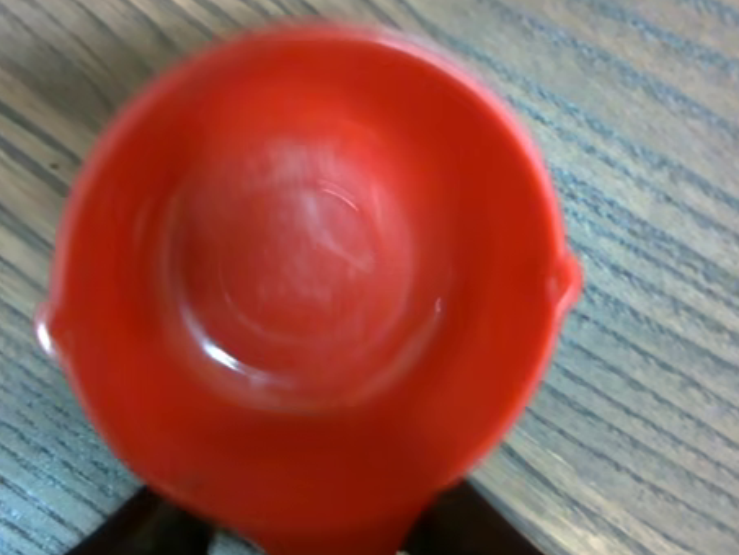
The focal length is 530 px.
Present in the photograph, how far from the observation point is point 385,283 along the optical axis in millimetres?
93

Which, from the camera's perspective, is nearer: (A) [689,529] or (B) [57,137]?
(B) [57,137]

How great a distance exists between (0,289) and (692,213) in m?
0.131

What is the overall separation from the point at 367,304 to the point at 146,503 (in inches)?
1.83

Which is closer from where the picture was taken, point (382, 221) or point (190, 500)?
point (190, 500)

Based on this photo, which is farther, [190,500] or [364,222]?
[364,222]

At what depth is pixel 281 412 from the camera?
3.54 inches

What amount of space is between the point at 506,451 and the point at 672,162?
0.213ft

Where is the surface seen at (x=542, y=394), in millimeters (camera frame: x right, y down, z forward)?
(33, 23, 106)

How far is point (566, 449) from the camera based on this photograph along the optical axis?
0.356 ft

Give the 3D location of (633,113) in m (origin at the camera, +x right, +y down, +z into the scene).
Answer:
(0.050, -0.031, 0.107)

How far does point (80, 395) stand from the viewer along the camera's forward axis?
6.9cm

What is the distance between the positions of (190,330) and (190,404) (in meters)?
0.012

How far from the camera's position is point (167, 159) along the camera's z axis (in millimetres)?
82

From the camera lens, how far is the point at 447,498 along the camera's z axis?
0.074 metres

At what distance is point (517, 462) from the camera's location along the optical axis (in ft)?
0.350

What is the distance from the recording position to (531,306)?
0.275 ft

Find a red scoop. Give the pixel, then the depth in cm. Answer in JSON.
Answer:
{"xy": [309, 299], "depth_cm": 9.1}
